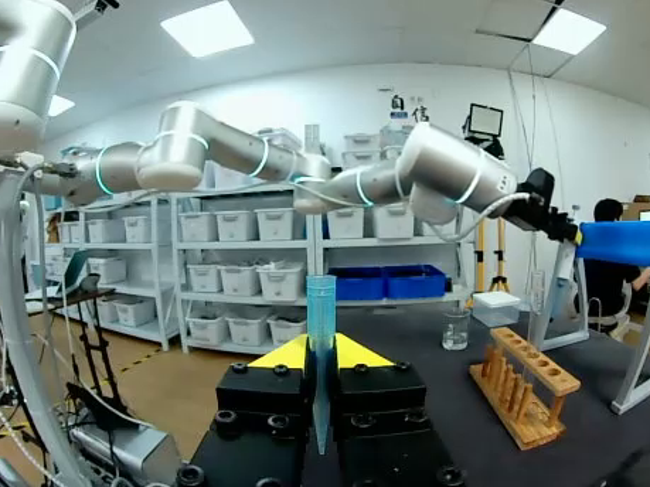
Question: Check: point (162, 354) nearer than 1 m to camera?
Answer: nope

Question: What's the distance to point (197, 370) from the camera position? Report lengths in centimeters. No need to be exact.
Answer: 198 cm

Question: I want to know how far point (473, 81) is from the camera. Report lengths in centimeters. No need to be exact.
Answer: 238 cm

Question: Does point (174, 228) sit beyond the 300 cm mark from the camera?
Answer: nope

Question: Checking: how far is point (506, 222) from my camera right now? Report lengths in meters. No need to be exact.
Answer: 2.38 m

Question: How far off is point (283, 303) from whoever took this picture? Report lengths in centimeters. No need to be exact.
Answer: 210 cm

